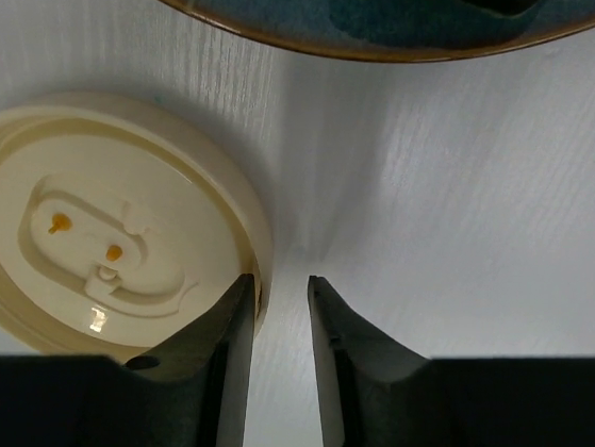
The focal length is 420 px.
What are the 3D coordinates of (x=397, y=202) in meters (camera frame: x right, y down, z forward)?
(0.034, -0.007, 0.141)

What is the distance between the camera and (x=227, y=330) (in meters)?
0.094

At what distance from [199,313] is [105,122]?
3.11 inches

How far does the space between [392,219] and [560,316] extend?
0.081 metres

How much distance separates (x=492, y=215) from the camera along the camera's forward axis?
0.141 meters

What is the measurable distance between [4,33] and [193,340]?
108mm

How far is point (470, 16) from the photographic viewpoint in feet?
0.282

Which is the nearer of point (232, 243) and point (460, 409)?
point (460, 409)

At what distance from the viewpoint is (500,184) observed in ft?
0.444

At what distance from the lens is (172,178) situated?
0.133m

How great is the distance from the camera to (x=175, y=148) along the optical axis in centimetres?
12.3

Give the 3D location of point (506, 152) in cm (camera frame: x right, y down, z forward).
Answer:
(6.5, -2.2, 13.0)

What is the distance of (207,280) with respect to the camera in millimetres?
154

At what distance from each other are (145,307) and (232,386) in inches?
3.50

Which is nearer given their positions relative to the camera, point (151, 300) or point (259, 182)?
point (259, 182)

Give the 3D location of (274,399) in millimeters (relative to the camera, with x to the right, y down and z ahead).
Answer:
(-11, 86, 199)

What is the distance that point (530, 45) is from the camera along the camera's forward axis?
0.087 m

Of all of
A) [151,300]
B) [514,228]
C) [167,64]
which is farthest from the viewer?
[151,300]

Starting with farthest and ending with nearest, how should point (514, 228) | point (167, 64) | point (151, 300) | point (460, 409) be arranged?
point (151, 300), point (514, 228), point (167, 64), point (460, 409)

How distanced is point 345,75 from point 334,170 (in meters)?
0.030

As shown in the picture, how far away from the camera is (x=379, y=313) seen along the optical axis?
16.7cm

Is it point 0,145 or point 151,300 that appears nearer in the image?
point 0,145

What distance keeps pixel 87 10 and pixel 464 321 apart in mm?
168
